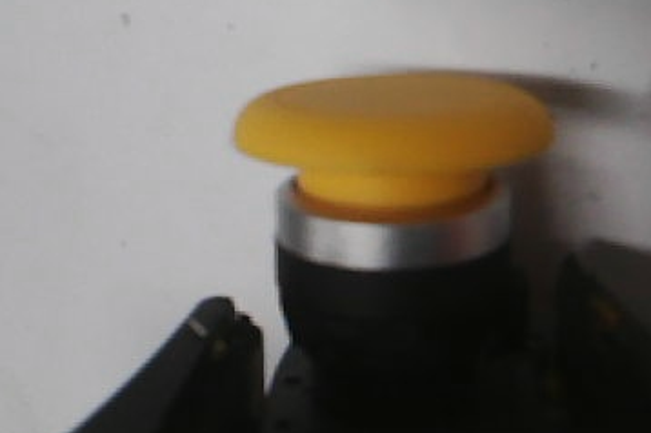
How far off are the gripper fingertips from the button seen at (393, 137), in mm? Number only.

34

